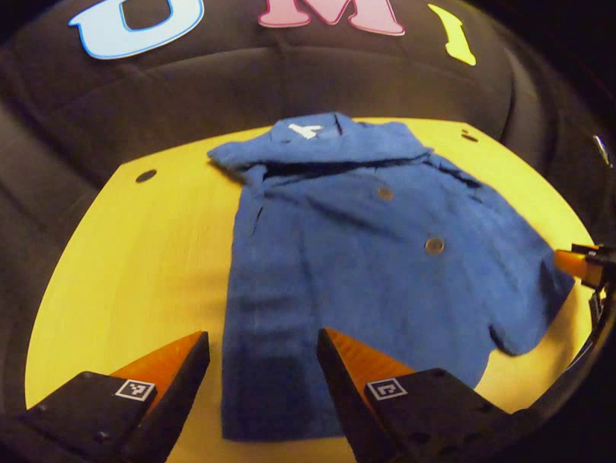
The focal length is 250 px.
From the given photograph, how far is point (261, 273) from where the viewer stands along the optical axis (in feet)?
0.781

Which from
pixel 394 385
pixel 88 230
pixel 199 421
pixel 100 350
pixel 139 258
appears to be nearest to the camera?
pixel 394 385

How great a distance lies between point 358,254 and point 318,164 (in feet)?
0.605

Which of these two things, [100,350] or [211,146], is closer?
[100,350]

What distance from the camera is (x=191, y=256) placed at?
27.1 cm

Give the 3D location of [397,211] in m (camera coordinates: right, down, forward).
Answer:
(0.114, -0.030, 0.296)

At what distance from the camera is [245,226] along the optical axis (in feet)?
0.954

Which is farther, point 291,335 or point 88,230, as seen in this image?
point 88,230

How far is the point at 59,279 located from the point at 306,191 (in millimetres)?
446

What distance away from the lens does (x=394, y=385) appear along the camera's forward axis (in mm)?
72

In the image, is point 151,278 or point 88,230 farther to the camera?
point 88,230

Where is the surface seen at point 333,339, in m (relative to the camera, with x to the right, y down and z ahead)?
(0.017, 0.069, 0.125)

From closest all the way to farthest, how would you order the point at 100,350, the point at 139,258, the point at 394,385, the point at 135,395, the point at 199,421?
1. the point at 135,395
2. the point at 394,385
3. the point at 199,421
4. the point at 100,350
5. the point at 139,258

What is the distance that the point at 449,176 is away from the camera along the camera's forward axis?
0.373m

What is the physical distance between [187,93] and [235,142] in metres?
0.218

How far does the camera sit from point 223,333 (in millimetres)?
192

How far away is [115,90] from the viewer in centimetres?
34.4

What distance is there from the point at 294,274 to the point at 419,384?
0.177 meters

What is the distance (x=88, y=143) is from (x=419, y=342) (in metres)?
0.825

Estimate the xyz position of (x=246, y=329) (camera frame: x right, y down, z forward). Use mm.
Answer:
(-51, 98, 192)

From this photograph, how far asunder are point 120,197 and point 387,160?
20.70 inches

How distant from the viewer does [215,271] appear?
0.254 metres

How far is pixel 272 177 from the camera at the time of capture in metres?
0.361
